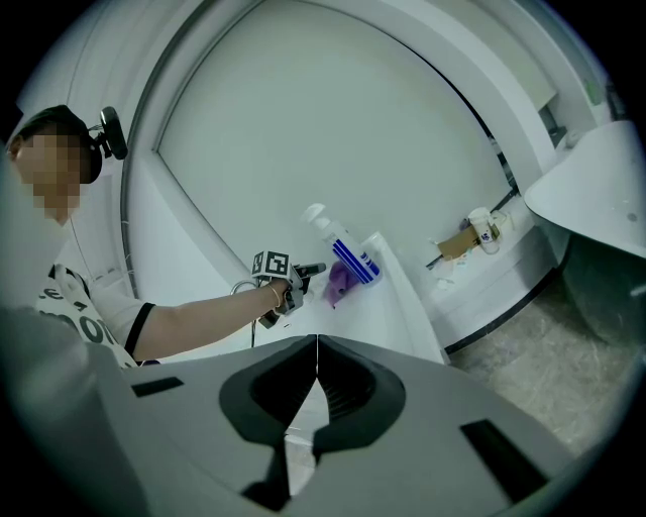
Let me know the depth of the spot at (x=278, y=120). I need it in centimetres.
57.2 centimetres or so.
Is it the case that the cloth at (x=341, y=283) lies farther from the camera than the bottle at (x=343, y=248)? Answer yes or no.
yes
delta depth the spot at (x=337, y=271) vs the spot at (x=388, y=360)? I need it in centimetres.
Just about 41.5 centimetres.
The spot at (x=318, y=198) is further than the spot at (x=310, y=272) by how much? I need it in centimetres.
I'd say 28.2 centimetres.
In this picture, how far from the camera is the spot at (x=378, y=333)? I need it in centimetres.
Roughly 21.2 centimetres from the viewpoint.
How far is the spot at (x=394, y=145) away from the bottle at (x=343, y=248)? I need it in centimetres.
56.8 centimetres
